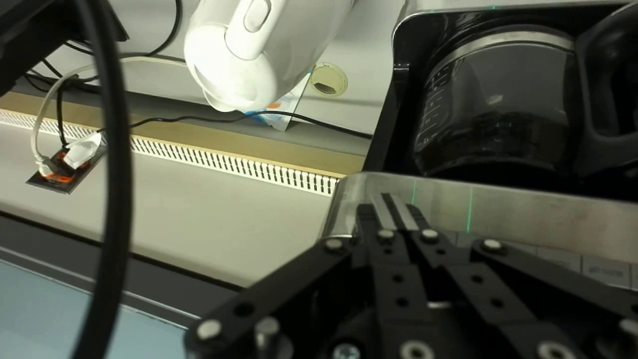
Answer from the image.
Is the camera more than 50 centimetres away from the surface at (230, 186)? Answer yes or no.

Yes.

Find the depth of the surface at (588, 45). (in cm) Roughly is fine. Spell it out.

Twenty-six centimetres.

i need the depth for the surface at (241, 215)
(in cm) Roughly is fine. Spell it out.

Sixty-five centimetres.

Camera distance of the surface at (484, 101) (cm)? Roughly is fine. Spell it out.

Twenty-five centimetres.

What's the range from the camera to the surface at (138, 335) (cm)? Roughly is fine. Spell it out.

Fifty-eight centimetres.

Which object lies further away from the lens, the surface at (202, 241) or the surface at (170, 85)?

The surface at (170, 85).

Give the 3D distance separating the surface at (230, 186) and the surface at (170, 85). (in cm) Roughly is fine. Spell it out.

Twenty-seven centimetres.

